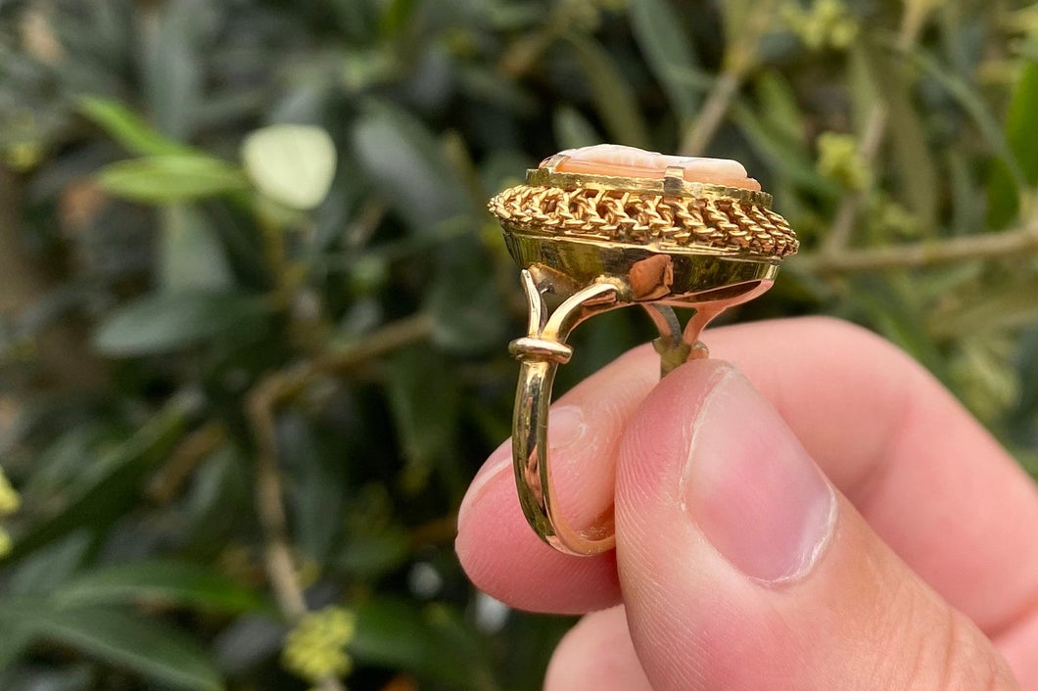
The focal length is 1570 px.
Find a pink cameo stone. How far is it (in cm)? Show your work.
Pixel: (649, 166)
Opposite edges: (543, 159), (755, 179)
Span in the image = sqrt((755 - 543)^2 + (179 - 159)^2) = 213 px
Real span: about 1.4 cm
Distance = focal length * real span / span in the image = 1570 * 1.4 / 213 = 10.3 cm
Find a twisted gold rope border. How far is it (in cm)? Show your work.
Pixel: (645, 219)
Opposite edges: (491, 204), (793, 234)
Span in the image = sqrt((793 - 491)^2 + (234 - 204)^2) = 303 px
Real span: about 1.9 cm
Distance = focal length * real span / span in the image = 1570 * 1.9 / 303 = 9.8 cm
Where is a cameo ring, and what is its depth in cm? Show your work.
Pixel: (616, 266)
Opposite edges: (521, 508), (691, 161)
Span in the image = sqrt((691 - 521)^2 + (508 - 161)^2) = 386 px
Real span: about 2.5 cm
Distance = focal length * real span / span in the image = 1570 * 2.5 / 386 = 10.2 cm
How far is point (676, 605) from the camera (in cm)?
10.3
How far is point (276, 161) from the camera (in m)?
0.137
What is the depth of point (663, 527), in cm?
10.4
